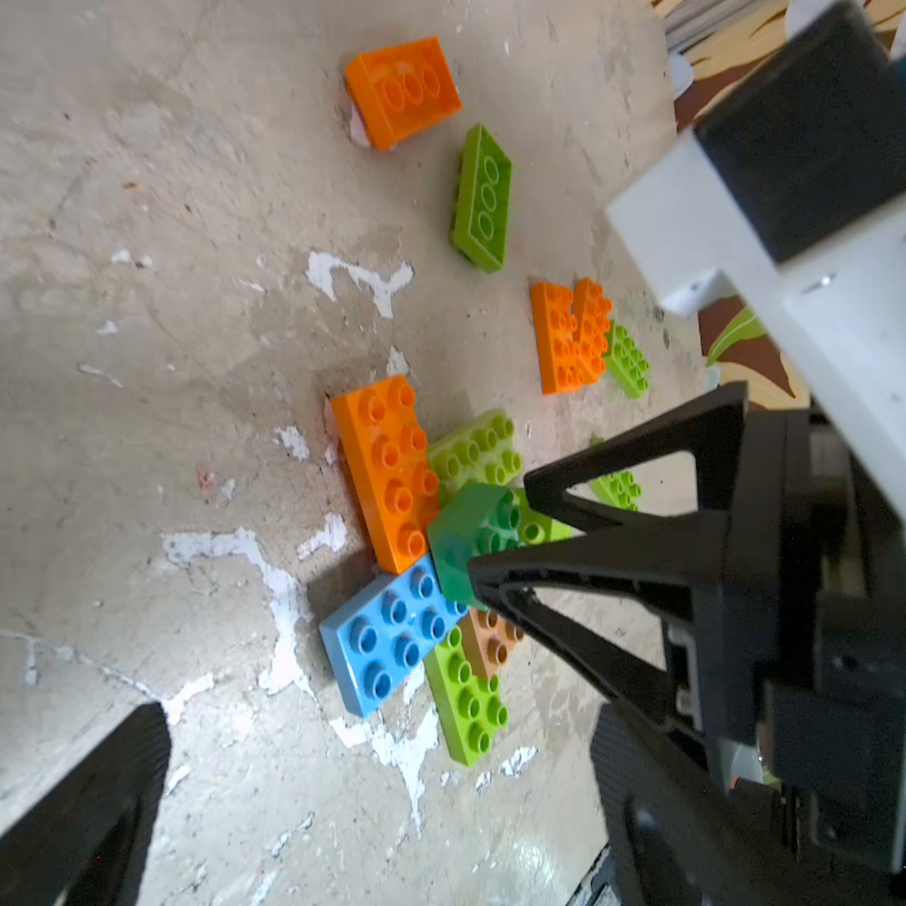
1. fingertips to the orange brick located at (397,485), forward component along the tool axis only?
approximately 95 mm
2. How far left/right must the TCP travel to sit in line with the orange brick located at (397,485)?
right by 3 mm
